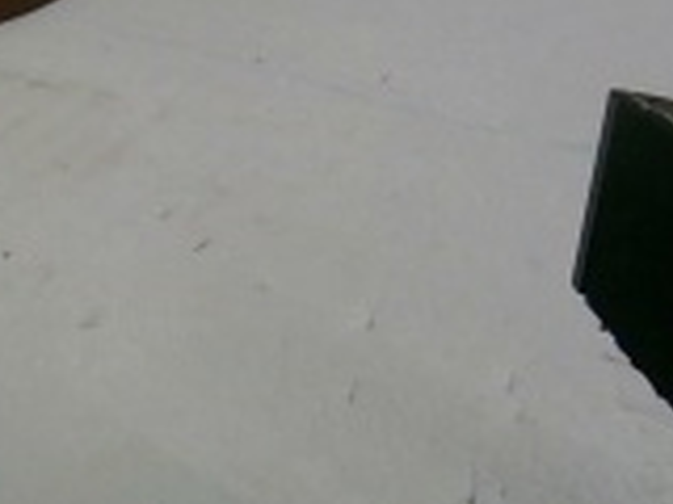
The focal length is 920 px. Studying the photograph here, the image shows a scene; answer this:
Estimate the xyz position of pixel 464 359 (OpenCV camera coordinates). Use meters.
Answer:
(0.023, 0.020, 0.180)

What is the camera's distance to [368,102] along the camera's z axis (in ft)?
0.829

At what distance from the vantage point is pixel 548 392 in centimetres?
17.5

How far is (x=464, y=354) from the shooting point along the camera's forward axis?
0.593 feet

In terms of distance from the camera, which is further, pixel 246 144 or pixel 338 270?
pixel 246 144

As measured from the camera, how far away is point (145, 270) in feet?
0.642

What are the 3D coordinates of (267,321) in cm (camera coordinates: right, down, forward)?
(-1.5, 1.4, 18.6)

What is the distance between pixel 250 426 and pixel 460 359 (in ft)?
0.139

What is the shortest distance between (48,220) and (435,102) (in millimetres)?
108

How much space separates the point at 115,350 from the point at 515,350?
0.076 metres

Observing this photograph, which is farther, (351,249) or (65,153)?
(65,153)

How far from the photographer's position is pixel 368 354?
0.180 metres

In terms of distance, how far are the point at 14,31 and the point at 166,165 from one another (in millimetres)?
101

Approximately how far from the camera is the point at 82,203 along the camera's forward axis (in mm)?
214

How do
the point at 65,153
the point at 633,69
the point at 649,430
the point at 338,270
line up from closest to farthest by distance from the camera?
the point at 649,430 → the point at 338,270 → the point at 65,153 → the point at 633,69

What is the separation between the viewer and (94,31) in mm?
287

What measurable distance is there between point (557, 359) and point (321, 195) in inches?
2.62

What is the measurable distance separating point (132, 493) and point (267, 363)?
3.7 centimetres

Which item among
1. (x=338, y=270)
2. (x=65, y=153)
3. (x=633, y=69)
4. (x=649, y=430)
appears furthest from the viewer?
(x=633, y=69)

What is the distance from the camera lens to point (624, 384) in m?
0.177

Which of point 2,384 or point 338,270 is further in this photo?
point 338,270

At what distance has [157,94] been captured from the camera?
0.255 m

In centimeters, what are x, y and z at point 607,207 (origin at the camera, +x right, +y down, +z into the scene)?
(3.0, -0.5, 11.4)
